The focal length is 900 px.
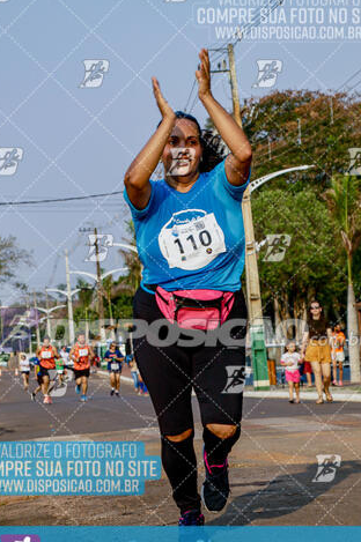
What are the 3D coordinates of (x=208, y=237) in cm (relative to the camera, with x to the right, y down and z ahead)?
(13, -15, 413)

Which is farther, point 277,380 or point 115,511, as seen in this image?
point 277,380

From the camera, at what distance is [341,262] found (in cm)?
3584

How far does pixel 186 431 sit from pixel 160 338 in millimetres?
473

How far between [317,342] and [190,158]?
474 inches

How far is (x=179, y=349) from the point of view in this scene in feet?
13.7

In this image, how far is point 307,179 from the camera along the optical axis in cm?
4161

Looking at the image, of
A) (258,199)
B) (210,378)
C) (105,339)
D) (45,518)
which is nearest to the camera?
(210,378)

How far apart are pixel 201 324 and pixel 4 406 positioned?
2008 centimetres

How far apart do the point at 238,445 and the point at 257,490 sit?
309 cm

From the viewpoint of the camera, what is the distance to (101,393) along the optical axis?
27.7 m

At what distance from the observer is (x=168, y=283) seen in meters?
4.15

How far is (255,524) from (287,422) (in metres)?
7.36

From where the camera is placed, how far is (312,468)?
6651mm

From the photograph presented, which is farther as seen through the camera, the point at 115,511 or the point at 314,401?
the point at 314,401

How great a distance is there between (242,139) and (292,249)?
32998 millimetres

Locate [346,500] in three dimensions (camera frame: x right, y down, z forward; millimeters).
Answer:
(938, 1300, 5073)

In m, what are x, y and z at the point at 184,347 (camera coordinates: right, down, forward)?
(0.02, 0.36, 4.19)

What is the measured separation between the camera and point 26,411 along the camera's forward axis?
19.7 m

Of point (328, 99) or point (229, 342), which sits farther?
point (328, 99)

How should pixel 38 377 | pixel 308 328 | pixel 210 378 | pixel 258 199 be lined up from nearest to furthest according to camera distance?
1. pixel 210 378
2. pixel 308 328
3. pixel 38 377
4. pixel 258 199

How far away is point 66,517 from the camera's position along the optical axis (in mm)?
5246

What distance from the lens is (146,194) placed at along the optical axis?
4104mm
